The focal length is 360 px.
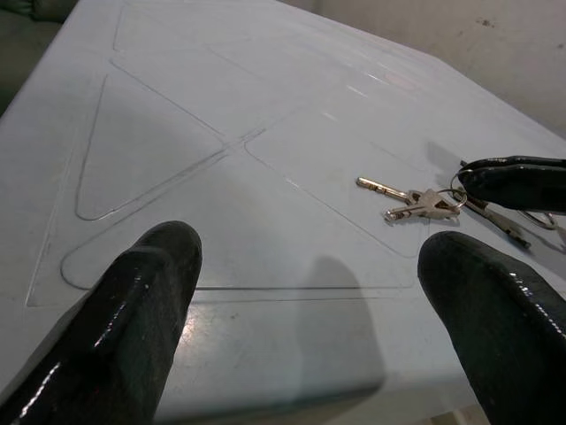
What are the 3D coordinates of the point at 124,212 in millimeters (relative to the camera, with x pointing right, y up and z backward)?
(-57, 0, -126)

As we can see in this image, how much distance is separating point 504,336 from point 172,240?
0.07 meters

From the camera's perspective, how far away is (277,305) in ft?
0.39

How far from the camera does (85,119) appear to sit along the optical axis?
0.16 m

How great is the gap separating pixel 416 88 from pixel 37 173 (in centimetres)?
52.0

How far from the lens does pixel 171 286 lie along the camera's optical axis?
7.7cm

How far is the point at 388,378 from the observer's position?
0.367ft

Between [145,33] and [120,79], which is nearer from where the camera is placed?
[120,79]

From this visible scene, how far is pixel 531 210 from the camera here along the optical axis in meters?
0.23

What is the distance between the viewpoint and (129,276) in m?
0.07

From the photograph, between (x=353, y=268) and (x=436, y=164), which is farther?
(x=436, y=164)

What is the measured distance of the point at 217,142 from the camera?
189 millimetres

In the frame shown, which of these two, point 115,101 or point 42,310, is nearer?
point 42,310

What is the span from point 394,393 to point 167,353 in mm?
74

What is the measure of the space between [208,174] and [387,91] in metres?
0.34

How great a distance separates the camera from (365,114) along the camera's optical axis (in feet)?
1.06

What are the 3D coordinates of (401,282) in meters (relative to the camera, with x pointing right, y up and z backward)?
(0.048, -0.028, -0.151)
